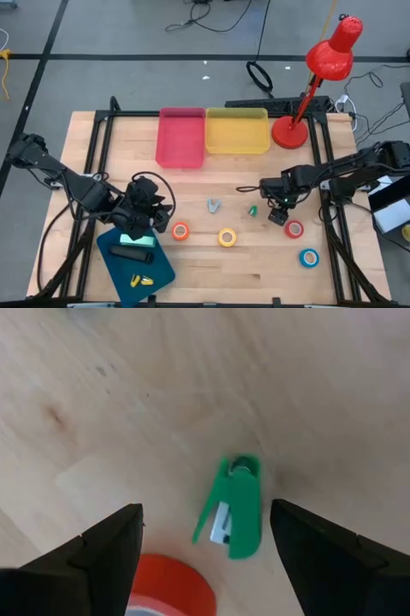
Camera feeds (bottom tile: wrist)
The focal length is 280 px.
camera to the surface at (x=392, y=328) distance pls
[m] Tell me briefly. Roughly 0.087 meters.
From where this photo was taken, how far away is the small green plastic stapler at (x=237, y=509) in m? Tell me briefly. The small green plastic stapler at (x=237, y=509) sits about 0.106 meters away.
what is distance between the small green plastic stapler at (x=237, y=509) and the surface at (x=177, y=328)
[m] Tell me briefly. Just about 0.068 meters.
